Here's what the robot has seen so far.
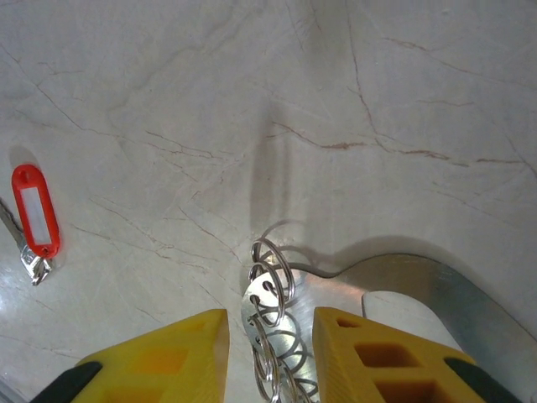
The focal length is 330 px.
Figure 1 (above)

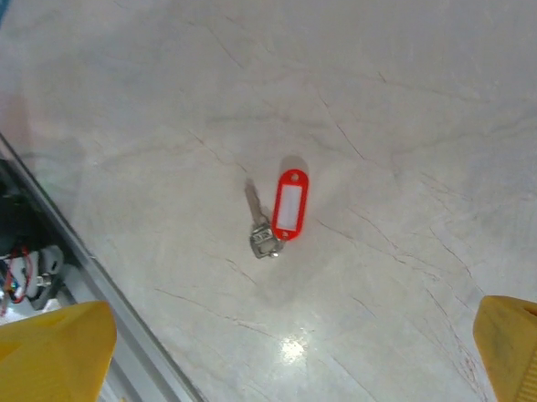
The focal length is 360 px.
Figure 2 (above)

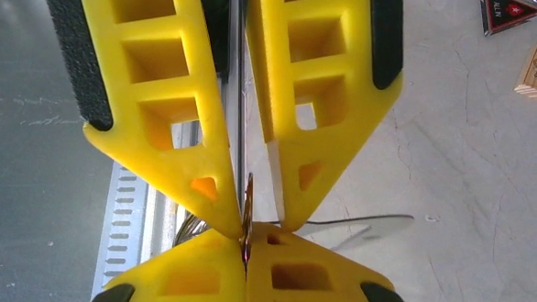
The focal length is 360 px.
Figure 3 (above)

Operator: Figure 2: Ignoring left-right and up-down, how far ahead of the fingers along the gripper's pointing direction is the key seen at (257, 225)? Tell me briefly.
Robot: 14.8 cm ahead.
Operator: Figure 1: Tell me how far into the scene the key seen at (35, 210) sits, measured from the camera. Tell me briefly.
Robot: The key seen at (35, 210) sits about 16.6 cm away.
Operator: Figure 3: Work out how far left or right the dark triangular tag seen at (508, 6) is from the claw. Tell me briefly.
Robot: My estimate is 29.2 cm right.
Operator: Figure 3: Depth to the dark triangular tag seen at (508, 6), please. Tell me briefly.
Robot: It's roughly 39.0 cm from the lens.
